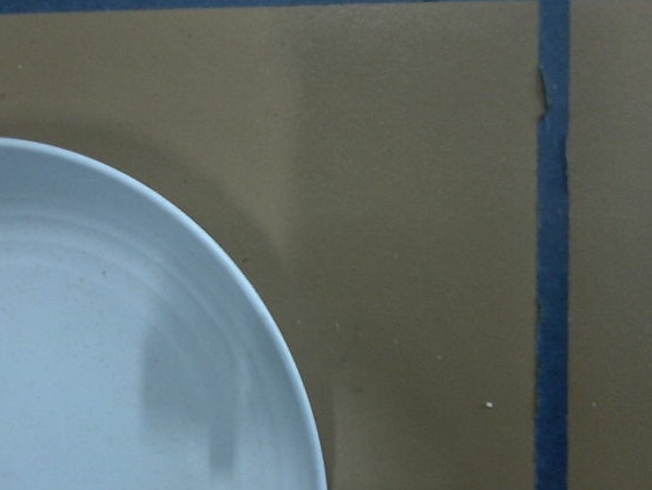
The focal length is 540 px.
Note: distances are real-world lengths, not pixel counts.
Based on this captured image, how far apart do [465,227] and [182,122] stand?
0.106m

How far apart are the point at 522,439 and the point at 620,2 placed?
5.83 inches

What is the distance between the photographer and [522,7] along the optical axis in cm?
18.3

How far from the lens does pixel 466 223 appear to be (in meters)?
0.181

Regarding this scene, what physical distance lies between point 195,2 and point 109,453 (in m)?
0.162

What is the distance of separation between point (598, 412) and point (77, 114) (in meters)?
0.207

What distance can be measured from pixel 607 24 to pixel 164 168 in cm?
15.9

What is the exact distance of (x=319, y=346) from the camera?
183 mm

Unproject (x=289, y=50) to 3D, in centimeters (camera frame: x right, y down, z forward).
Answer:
(-1.3, -6.9, 18.9)

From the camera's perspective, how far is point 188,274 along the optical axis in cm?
17.2

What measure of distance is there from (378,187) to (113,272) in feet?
0.314

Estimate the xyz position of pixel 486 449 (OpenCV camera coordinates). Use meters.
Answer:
(0.052, 0.067, 0.177)

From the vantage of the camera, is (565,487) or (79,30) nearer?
(565,487)

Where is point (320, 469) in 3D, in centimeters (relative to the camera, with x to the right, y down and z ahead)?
(-0.2, 6.6, 15.9)

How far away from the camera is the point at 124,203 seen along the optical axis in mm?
172

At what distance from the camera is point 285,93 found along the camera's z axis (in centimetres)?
18.8

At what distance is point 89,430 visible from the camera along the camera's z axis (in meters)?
0.183

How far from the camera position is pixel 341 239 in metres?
0.184

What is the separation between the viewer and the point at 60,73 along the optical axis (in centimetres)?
19.6
